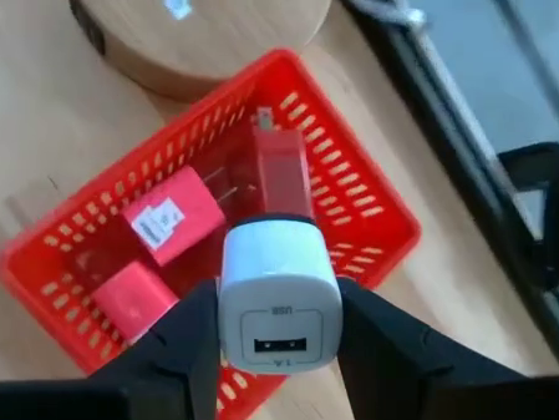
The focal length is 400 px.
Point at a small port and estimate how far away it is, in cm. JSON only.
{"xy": [263, 344], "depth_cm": 9.5}
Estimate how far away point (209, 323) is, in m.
0.081
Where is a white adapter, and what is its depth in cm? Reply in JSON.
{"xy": [279, 298], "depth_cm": 9.1}
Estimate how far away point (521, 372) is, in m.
0.280
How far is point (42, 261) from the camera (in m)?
0.173
